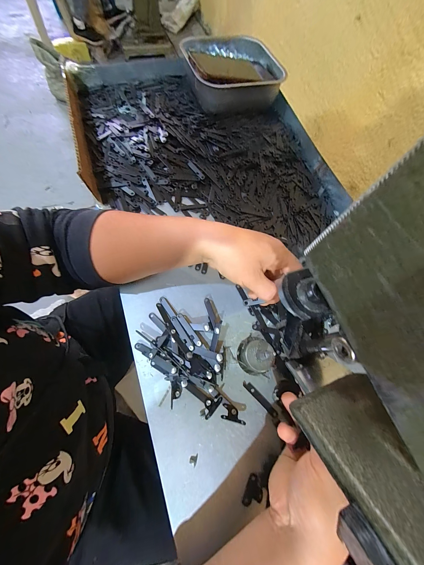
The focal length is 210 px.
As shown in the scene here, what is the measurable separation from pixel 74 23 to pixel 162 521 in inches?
115.01

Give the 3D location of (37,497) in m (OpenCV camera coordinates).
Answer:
(-0.156, 0.194, 0.190)

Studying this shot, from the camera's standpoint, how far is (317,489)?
0.16m

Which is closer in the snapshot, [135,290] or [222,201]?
[135,290]

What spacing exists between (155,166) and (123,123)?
0.392 feet

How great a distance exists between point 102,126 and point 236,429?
53.5 centimetres

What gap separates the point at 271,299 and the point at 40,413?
0.28 m

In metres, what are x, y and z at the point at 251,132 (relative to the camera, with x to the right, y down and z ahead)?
(0.075, -0.284, 0.411)

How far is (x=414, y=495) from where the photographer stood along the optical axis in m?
0.08

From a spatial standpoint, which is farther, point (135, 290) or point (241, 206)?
point (241, 206)

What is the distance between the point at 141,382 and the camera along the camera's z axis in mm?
263

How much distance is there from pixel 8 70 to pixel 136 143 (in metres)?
2.39

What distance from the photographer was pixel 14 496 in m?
0.18

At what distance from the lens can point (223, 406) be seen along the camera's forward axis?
258mm

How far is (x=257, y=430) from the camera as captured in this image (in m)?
0.25

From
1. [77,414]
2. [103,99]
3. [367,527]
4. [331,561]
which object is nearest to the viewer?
[367,527]

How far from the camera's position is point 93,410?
0.34 metres

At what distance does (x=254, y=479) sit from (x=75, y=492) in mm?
193

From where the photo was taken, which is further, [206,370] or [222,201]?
[222,201]

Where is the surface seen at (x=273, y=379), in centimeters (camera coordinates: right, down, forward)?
(8.0, 12.7, 27.7)

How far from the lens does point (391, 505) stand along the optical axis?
0.08 m

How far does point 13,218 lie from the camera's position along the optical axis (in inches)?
8.97

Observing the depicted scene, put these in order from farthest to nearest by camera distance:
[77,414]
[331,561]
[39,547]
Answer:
[77,414]
[39,547]
[331,561]
